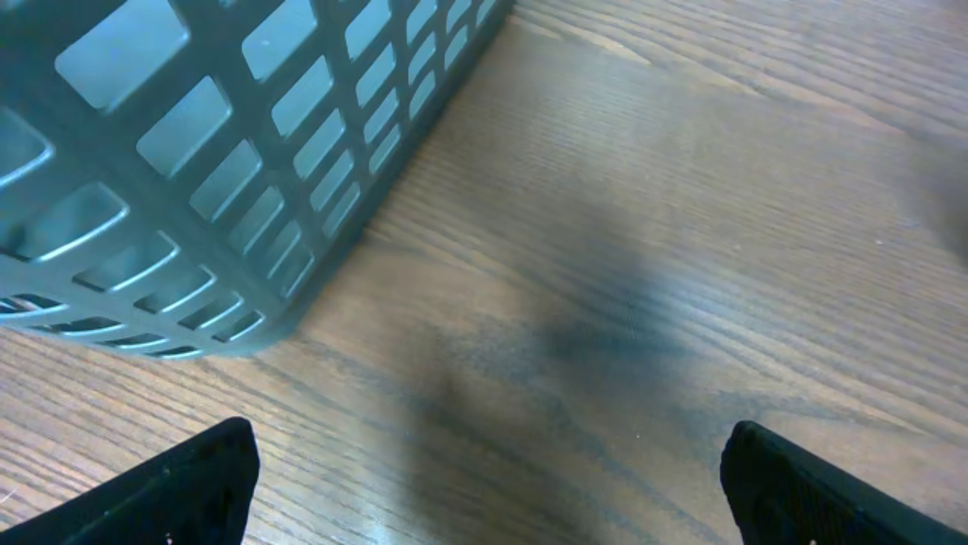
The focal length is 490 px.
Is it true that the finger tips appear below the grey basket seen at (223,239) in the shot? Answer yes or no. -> Yes.
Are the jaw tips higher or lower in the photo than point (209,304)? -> Lower.
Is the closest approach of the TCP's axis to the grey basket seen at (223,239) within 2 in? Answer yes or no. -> No.
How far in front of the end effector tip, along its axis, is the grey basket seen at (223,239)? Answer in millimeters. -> 59
